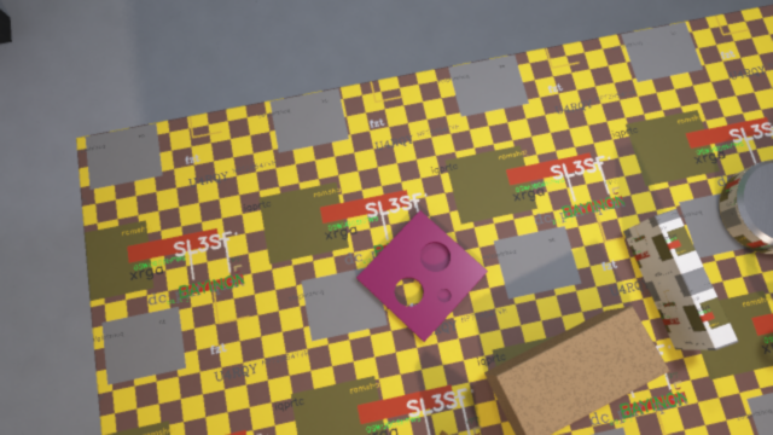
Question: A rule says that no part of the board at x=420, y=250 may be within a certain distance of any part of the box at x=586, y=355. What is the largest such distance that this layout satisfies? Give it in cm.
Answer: 5.8 cm.

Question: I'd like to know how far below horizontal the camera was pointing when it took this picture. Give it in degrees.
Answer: 77 deg.

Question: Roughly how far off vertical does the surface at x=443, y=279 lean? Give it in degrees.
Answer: 90 deg.

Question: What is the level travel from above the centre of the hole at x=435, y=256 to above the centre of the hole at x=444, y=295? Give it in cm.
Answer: 3.7 cm.

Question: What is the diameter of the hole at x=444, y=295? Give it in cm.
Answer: 1.3 cm.

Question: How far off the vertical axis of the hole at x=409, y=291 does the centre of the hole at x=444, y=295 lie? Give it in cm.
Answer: 3.3 cm.

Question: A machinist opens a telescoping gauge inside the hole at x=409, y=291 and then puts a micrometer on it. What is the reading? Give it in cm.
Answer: 2.7 cm.

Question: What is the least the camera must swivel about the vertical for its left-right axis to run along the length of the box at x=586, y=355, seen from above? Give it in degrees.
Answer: 26 deg.

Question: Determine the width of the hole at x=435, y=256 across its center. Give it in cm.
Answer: 2.9 cm.

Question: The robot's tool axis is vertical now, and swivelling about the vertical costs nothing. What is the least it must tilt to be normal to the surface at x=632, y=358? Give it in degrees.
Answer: 0 deg.

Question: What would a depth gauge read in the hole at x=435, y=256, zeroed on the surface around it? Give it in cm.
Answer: 0.7 cm.

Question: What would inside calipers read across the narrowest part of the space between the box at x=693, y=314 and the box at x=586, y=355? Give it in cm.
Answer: 3.9 cm.

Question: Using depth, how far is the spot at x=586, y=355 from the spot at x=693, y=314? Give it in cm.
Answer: 9.8 cm.

